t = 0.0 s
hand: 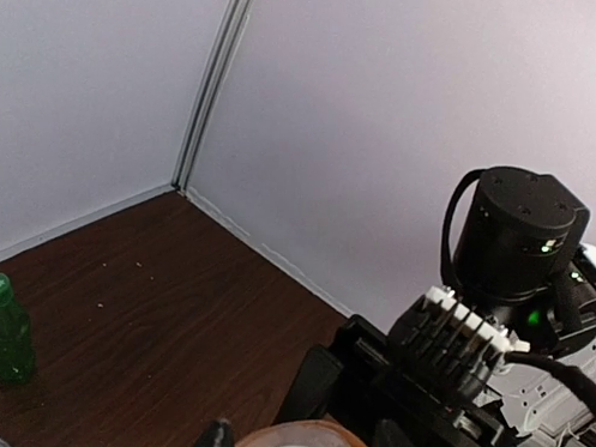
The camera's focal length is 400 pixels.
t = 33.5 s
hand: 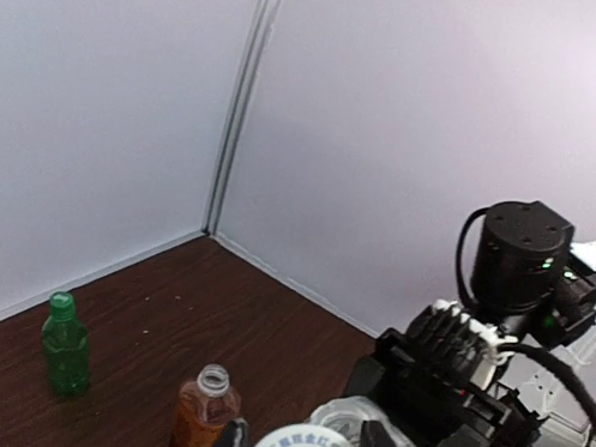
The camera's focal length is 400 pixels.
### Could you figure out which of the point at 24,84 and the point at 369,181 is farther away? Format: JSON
{"estimate": "point at 369,181"}

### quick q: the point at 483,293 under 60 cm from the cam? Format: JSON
{"estimate": true}

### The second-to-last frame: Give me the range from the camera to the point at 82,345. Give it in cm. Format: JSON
{"estimate_cm": 47.4}

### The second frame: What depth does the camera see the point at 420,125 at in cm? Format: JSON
{"estimate_cm": 70.9}

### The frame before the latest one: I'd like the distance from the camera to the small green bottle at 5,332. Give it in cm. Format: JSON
{"estimate_cm": 33.3}

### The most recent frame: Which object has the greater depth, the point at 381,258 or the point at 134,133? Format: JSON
{"estimate": "point at 381,258"}

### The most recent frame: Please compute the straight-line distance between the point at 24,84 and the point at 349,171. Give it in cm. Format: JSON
{"estimate_cm": 60.5}

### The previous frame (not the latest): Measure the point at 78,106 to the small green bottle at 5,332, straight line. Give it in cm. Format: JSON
{"estimate_cm": 35.9}

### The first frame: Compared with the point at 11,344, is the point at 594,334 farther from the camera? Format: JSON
{"estimate": false}

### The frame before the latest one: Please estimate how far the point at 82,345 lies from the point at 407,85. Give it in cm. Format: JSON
{"estimate_cm": 62.8}

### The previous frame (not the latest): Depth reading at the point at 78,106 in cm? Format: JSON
{"estimate_cm": 53.9}

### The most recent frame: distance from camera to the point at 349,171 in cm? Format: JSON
{"estimate_cm": 80.5}

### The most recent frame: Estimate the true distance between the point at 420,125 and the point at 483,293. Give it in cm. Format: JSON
{"estimate_cm": 52.4}

